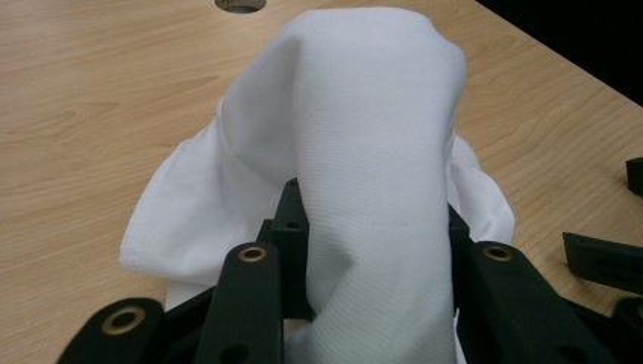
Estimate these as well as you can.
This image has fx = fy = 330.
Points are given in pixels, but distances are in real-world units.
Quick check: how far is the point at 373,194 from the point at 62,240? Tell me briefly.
Roughly 173 mm.

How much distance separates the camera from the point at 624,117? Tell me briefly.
It's about 273 mm away.

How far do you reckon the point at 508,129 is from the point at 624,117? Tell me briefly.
Approximately 116 mm.

